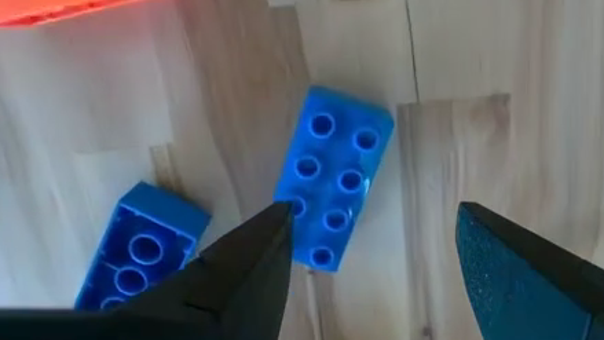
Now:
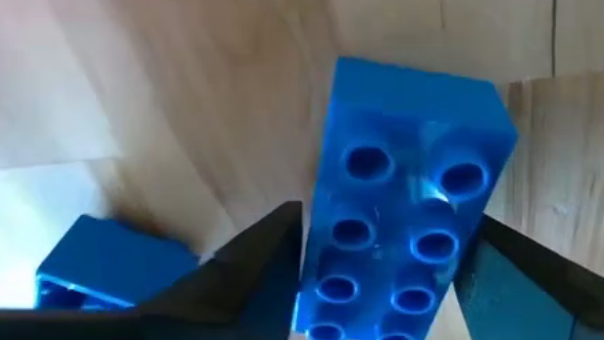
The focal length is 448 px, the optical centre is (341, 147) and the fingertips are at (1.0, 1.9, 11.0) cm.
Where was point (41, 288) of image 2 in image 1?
[116, 216]
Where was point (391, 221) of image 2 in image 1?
[329, 164]
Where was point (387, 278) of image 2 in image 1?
[323, 204]
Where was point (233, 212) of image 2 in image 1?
[236, 184]
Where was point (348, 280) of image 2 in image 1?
[301, 201]
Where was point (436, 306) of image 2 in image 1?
[350, 227]
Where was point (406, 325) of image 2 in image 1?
[330, 241]
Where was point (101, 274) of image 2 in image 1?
[155, 210]
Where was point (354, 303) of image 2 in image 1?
[302, 218]
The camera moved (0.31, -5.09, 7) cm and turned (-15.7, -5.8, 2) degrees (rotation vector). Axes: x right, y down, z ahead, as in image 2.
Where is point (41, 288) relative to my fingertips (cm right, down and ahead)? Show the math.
Match in image 1: (116, 216)
Lens distortion: small
Without the rotation = (116, 216) rotated by (15.7, 5.8, -2) degrees = (172, 99)
Parallax in y = 99 − 288 = -189 px
Pixels from centre = 99 − 147 = -48 px
Depth = (focal length × move down − pixels from centre × move ahead) ÷ parallax = (448 × (-5.09) − (-48) × 7) ÷ (-189) = (-2280.32 − (-336)) ÷ (-189) = -1944.32 ÷ (-189) = 10.3 cm
Right of the camera = (x − centre x) × depth ÷ focal length = (41 − 341) × 10.3 ÷ 448 = -6.9 cm
Down from the camera = (y − centre y) × depth ÷ focal length = (288 − 147) × 10.3 ÷ 448 = 3.2 cm
From the fingertips = (right, down, depth) − fingertips = (-6.9, 3.2, 10.3) − (1.0, 1.9, 11.0) = (-7.9, 1.3, -0.7) cm
Between the fingers? no
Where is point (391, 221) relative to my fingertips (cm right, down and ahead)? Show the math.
Match in image 1: (329, 164)
Lens distortion: small
Without the rotation = (329, 164) rotated by (15.7, 5.8, -2) degrees = (373, 39)
Parallax in y = 39 − 221 = -182 px
Pixels from centre = 39 − 147 = -108 px
Depth = (focal length × move down − pixels from centre × move ahead) ÷ parallax = (448 × (-5.09) − (-108) × 7) ÷ (-182) = (-2280.32 − (-756)) ÷ (-182) = -1524.32 ÷ (-182) = 8.4 cm
Right of the camera = (x − centre x) × depth ÷ focal length = (391 − 341) × 8.4 ÷ 448 = 0.9 cm
Down from the camera = (y − centre y) × depth ÷ focal length = (221 − 147) × 8.4 ÷ 448 = 1.4 cm
From the fingertips = (right, down, depth) − fingertips = (0.9, 1.4, 8.4) − (1.0, 1.9, 11.0) = (-0.1, -0.5, -2.6) cm
Between the fingers? maybe
